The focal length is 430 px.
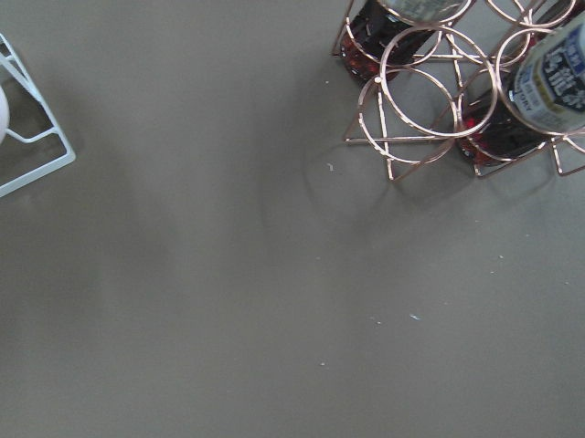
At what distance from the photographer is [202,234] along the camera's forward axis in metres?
0.371

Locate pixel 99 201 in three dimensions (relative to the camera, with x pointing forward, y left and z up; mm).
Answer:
(365, 166, 17)

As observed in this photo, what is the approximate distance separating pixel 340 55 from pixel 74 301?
0.326 m

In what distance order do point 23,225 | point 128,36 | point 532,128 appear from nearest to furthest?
point 532,128 → point 23,225 → point 128,36

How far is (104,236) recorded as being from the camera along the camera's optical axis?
0.360 meters

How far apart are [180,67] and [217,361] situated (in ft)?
0.880

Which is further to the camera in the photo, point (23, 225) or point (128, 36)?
point (128, 36)

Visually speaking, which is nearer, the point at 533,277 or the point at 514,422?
the point at 514,422

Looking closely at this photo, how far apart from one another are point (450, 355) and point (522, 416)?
84mm

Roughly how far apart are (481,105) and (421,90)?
0.244 ft

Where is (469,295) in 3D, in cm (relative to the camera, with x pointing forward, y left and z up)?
(39.3, -16.3, -6.8)

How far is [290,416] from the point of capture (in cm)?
35.3

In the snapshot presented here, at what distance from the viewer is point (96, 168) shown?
0.370 m

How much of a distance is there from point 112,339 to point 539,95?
0.370m

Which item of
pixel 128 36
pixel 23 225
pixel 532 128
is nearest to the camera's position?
pixel 532 128

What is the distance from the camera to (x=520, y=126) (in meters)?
0.325

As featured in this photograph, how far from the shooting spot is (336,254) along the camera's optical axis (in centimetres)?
38.4

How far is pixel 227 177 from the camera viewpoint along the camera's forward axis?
38.4 centimetres

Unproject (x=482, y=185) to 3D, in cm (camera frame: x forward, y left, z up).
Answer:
(41.6, -18.5, 3.5)

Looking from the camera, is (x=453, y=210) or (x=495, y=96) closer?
(x=495, y=96)

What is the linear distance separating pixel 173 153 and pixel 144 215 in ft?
0.200

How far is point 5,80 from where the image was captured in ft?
1.224

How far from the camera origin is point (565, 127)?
0.302 meters
